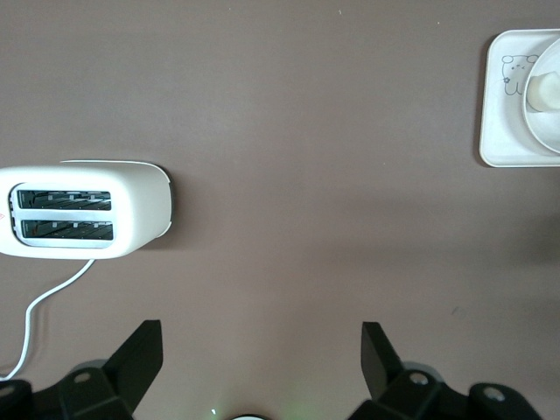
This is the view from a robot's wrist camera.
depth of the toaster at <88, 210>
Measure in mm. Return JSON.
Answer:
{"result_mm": 466}
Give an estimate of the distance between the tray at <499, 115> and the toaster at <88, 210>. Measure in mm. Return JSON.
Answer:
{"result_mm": 672}
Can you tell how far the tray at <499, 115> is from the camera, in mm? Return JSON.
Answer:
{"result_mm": 579}
